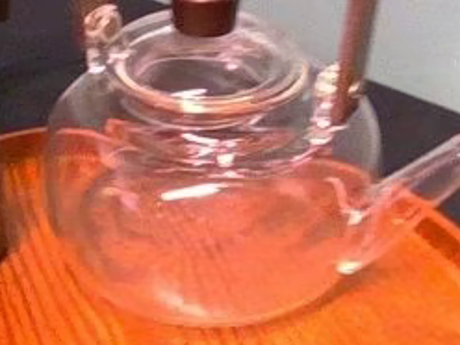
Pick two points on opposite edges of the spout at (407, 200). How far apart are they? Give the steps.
Actual size ≈ 1.9 cm
Edge pixels: (389, 176), (420, 218)
Size in pixels = √((420 − 389)² + (218 − 176)²) = 52 px
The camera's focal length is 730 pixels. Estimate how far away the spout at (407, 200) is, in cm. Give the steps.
Depth = focal length × actual size / size in pixels = 730 × 1.9 / 52 = 26.7 cm
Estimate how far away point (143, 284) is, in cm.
28.4
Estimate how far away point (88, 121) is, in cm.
28.9
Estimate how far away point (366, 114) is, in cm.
29.4
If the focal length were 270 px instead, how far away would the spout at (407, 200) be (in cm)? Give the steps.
Depth = focal length × actual size / size in pixels = 270 × 1.9 / 52 = 9.9 cm
